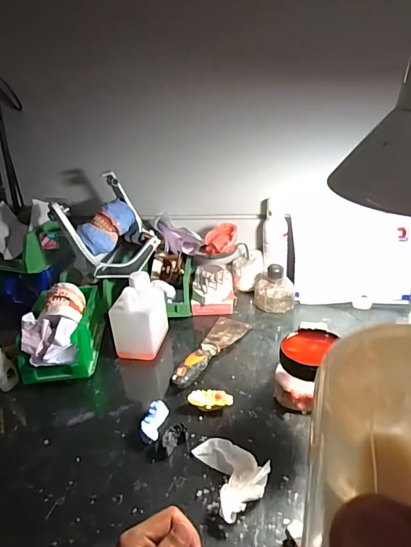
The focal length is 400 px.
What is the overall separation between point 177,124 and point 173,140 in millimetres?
45

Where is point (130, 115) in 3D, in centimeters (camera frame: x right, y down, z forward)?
(-19.0, -40.0, 101.5)

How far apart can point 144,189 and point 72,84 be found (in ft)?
0.972

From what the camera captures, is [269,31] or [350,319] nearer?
[350,319]

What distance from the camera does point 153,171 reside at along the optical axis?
1.074m

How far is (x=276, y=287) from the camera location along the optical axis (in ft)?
2.461

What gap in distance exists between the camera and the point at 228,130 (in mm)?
1099

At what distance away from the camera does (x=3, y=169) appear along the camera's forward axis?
830 millimetres

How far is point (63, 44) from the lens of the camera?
86.9 cm

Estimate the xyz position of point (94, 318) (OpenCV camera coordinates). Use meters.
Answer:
(-0.197, 0.079, 0.710)

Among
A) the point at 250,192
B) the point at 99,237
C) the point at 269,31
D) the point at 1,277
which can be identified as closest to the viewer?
the point at 99,237

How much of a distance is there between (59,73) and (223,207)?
1.788 feet

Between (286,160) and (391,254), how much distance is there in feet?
1.589

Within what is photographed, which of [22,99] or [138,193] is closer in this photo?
[22,99]

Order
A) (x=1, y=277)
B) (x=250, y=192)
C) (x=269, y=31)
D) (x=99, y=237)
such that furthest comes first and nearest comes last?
(x=250, y=192) > (x=269, y=31) > (x=1, y=277) > (x=99, y=237)

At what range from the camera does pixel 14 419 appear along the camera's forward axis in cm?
58.1

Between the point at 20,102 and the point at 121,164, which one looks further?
the point at 121,164

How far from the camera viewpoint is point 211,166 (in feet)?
3.717

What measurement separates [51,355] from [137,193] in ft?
1.919

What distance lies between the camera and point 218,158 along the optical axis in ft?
3.698

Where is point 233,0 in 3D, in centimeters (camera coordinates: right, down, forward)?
(6.8, -66.8, 98.1)

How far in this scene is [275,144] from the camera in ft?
3.696

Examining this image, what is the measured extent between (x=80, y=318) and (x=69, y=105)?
1.746 ft
